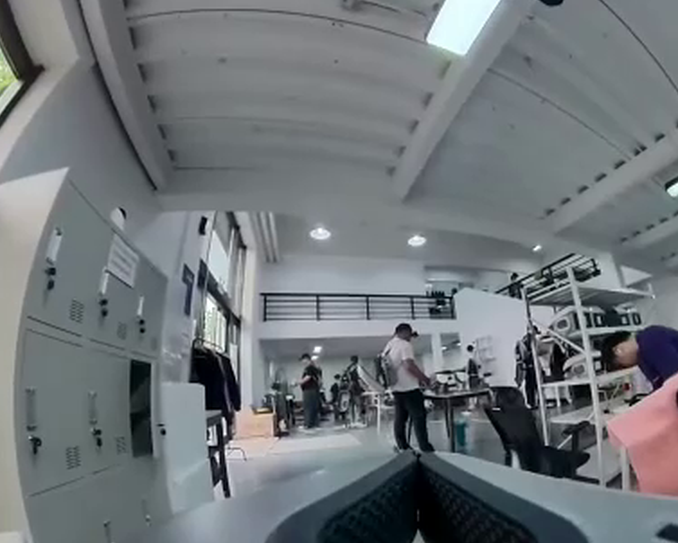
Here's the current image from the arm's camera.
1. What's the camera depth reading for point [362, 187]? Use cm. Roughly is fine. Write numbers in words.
two hundred twenty-four centimetres
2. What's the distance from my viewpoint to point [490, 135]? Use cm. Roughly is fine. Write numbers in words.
one hundred seventy-seven centimetres
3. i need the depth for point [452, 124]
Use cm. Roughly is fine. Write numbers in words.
one hundred seventy-four centimetres
